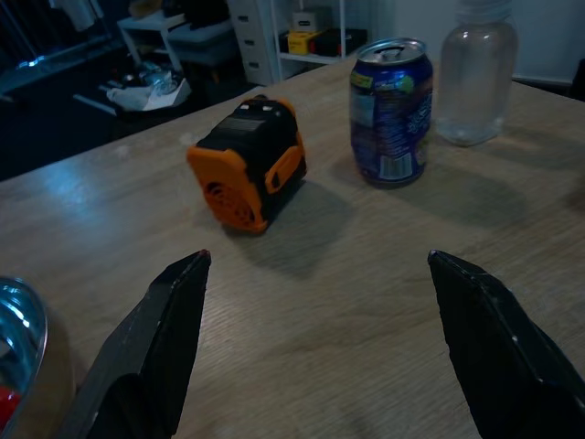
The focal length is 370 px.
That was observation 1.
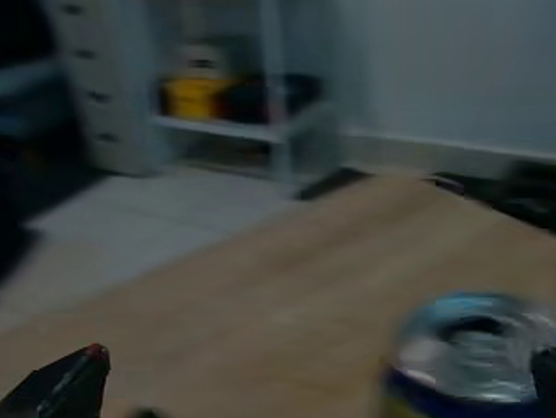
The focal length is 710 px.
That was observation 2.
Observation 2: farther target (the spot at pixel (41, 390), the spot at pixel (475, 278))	The spot at pixel (475, 278).
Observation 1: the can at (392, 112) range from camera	25.1 centimetres.
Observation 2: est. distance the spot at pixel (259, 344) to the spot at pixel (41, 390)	29.2 centimetres.
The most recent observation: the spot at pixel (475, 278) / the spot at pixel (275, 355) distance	12.6 centimetres.
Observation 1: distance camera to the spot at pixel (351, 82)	25.6 centimetres.
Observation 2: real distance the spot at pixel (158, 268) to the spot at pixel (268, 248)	7.3 centimetres.
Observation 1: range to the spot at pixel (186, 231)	28.5 centimetres.
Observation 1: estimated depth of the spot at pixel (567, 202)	24.5 centimetres.
